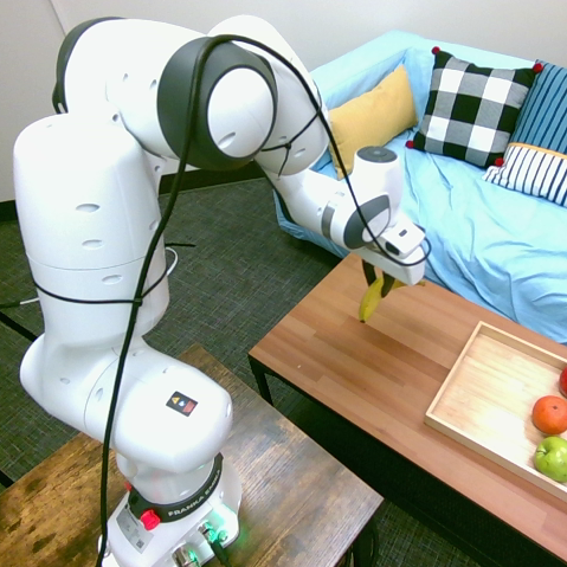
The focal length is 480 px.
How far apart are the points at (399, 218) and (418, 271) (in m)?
0.113
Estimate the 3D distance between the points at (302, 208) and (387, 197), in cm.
14.5
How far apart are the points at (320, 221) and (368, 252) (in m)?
0.201
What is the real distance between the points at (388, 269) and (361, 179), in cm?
23.1
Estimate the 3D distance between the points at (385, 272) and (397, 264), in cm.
6.3
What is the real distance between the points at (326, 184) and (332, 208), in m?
0.058
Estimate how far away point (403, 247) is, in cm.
87.1
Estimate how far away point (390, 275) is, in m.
0.984
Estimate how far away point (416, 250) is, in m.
0.900
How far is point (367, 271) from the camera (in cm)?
103.1
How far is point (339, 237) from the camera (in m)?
0.791
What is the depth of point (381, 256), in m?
0.946
